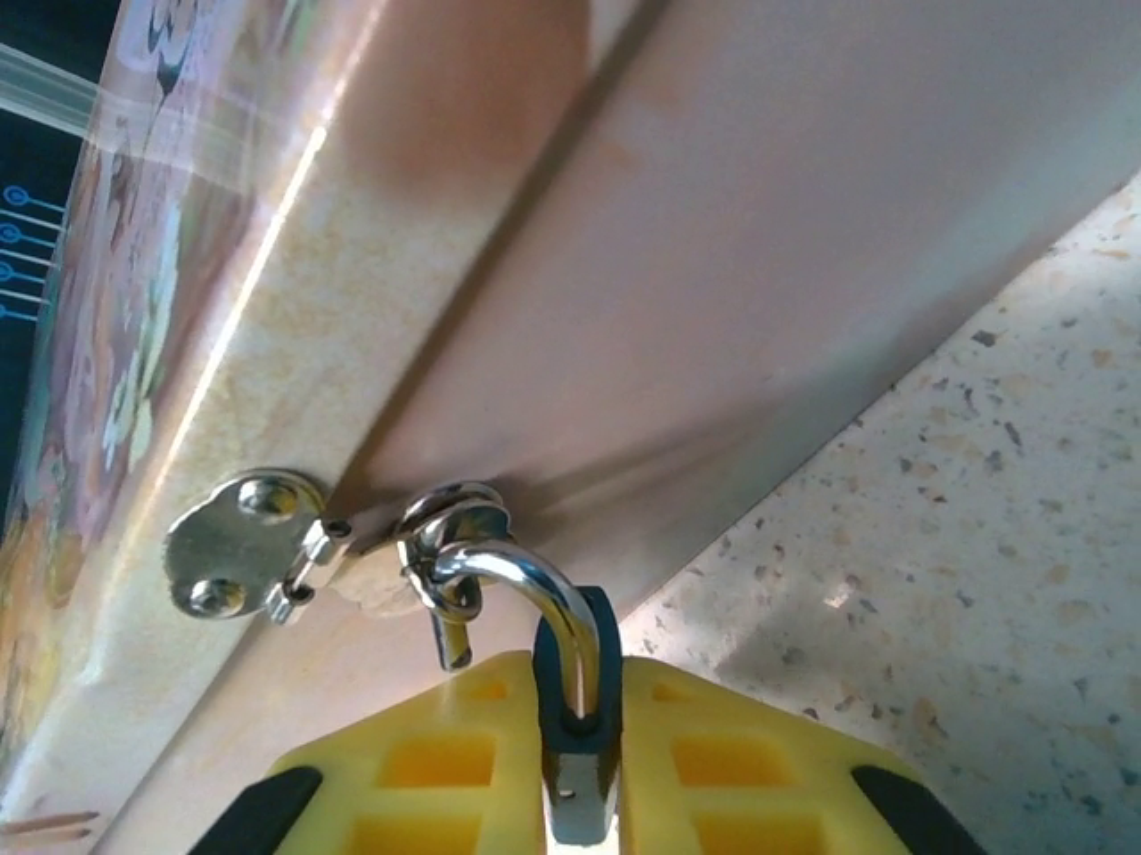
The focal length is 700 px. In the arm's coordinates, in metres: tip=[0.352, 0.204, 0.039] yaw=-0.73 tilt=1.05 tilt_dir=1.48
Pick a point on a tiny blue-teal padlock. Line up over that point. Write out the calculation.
Tiny blue-teal padlock: at (592, 677)
Going straight down, the gripper lands at: (721, 685)
Error right in the picture ≈ 0.014 m, ignoring height (the point only appears left of the landing spot because of the viewpoint)
Error up in the picture ≈ 0.001 m
Picture right, in the arm's axes = (cos(yaw), sin(yaw)) = (cos(-0.73), sin(-0.73)) = (0.745, -0.667)
Picture up, in the arm's axes = (-sin(yaw), cos(yaw)) = (0.667, 0.745)
Move = error right × picture right + error up × picture up = 0.014 × (0.745, -0.667) + 0.001 × (0.667, 0.745) = (0.011, -0.009) m
Goal = tip + move = (0.352, 0.204) + (0.011, -0.009) = (0.363, 0.195) m
Distance to move = √(0.011² + (-0.009)²) = 0.014 m
Lined up before the move (within 0.02 m)? 0.014 < 0.02, so yes
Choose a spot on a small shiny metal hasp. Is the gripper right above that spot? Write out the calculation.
Small shiny metal hasp: at (241, 537)
Going straight down, the gripper lands at: (721, 685)
Error right in the picture ≈ 0.002 m
Error up in the picture ≈ 0.015 m
Picture right, in the arm's axes = (cos(yaw), sin(yaw)) = (cos(-0.73), sin(-0.73)) = (0.745, -0.667)
Picture up, in the arm's axes = (-sin(yaw), cos(yaw)) = (0.667, 0.745)
Move = error right × picture right + error up × picture up = 0.002 × (0.745, -0.667) + 0.015 × (0.667, 0.745) = (0.011, 0.010) m
Goal = tip + move = (0.352, 0.204) + (0.011, 0.010) = (0.363, 0.214) m
Distance to move = √(0.011² + 0.010²) = 0.015 m
Lined up (within 0.02 m)? 0.015 < 0.02, so yes
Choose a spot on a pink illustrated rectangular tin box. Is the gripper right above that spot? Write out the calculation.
Pink illustrated rectangular tin box: at (749, 268)
Going straight down, the gripper lands at: (721, 685)
Error right in the picture ≈ 0.038 m
Error up in the picture ≈ 0.041 m
Picture right, in the arm's axes = (cos(yaw), sin(yaw)) = (cos(-0.73), sin(-0.73)) = (0.745, -0.667)
Picture up, in the arm's axes = (-sin(yaw), cos(yaw)) = (0.667, 0.745)
Move = error right × picture right + error up × picture up = 0.038 × (0.745, -0.667) + 0.041 × (0.667, 0.745) = (0.056, 0.005) m
Goal = tip + move = (0.352, 0.204) + (0.056, 0.005) = (0.408, 0.209) m
Distance to move = √(0.056² + 0.005²) = 0.056 m
Lined up (within 0.02 m)? 0.056 ≥ 0.02, so no
